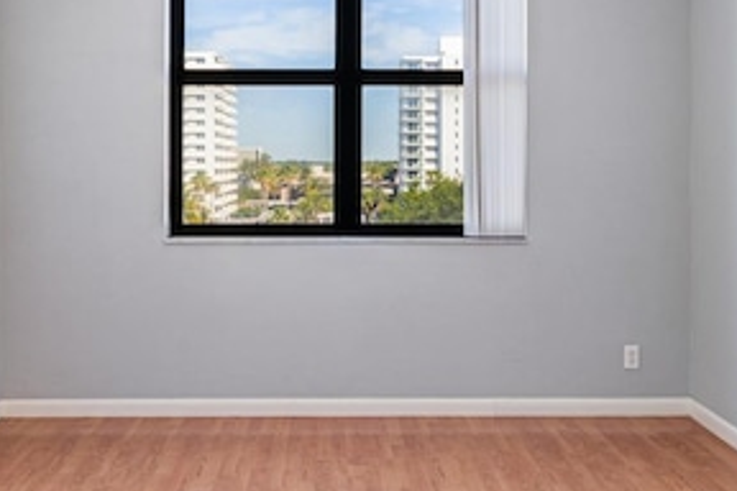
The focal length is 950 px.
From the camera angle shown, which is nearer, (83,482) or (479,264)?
(83,482)

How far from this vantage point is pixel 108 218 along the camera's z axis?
15.6ft

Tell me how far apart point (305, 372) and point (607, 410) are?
1545 mm

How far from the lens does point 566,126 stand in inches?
191

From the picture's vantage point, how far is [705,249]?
4.75 metres

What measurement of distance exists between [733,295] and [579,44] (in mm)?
1432

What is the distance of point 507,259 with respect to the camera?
4885mm

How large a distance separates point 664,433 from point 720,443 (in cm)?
26

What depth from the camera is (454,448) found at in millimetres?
4392

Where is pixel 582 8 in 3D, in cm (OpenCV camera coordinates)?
(109, -122, 480)

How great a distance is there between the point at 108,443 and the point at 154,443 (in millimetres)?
212

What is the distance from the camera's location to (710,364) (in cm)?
474

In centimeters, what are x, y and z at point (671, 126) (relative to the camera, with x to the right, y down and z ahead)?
(155, -62, 487)

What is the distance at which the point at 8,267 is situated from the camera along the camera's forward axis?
477 centimetres

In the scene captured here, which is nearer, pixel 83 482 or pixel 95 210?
pixel 83 482

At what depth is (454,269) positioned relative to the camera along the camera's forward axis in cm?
489

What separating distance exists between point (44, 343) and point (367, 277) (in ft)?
5.48

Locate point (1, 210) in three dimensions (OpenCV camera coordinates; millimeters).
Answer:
(-1855, -178, 4727)

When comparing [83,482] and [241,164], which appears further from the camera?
[241,164]

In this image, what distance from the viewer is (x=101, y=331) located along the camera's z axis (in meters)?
4.82

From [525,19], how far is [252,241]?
5.91ft
